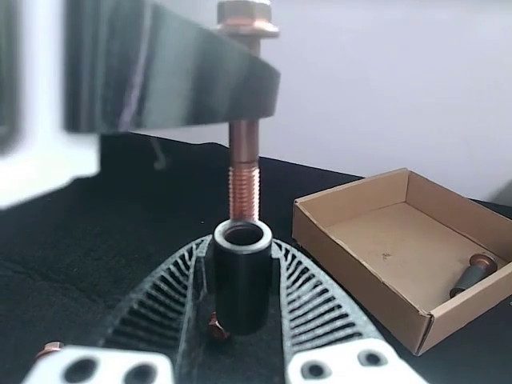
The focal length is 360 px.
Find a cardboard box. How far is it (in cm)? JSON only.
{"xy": [394, 235], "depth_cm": 36.2}
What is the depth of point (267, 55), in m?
0.454
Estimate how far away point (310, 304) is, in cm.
9.6
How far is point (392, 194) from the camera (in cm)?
40.4
